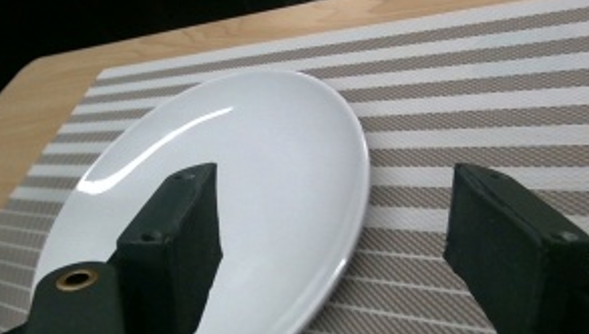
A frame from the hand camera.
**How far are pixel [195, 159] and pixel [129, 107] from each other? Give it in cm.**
11.4

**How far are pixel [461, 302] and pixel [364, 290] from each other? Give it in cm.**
3.8

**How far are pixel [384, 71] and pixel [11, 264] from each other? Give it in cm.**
28.0

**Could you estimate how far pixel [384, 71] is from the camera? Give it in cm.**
25.8

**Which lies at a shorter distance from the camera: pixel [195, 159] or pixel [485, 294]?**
pixel [485, 294]

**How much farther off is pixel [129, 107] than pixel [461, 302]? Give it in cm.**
19.9

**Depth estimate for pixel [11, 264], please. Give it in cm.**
30.0

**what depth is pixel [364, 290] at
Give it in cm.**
18.2

